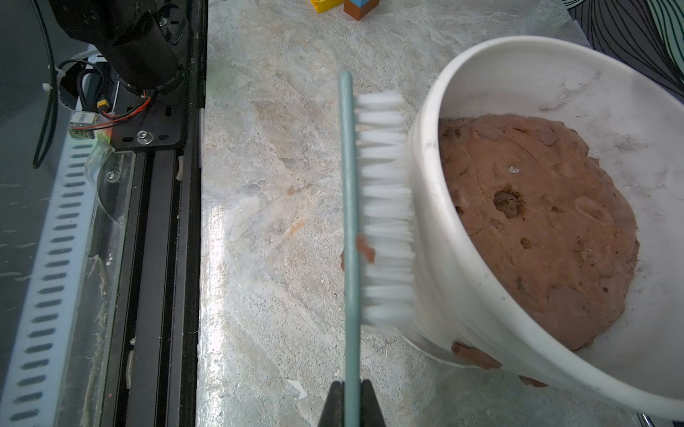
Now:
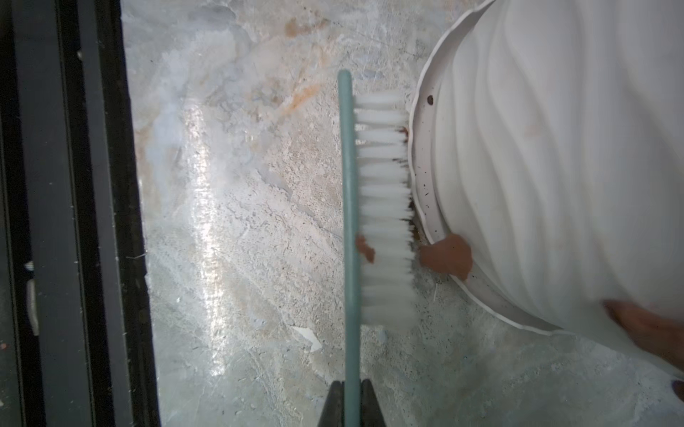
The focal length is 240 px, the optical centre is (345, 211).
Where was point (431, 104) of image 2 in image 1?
hidden
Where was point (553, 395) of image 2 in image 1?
out of view
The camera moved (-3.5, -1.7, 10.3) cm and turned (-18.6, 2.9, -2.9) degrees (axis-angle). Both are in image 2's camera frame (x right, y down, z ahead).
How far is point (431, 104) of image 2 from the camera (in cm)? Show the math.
In image 1: hidden, so can't triangulate
Depth by eye ≈ 14.0 cm
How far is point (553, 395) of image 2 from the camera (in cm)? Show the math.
In image 1: out of view, so can't triangulate
Depth by eye ≈ 19.7 cm
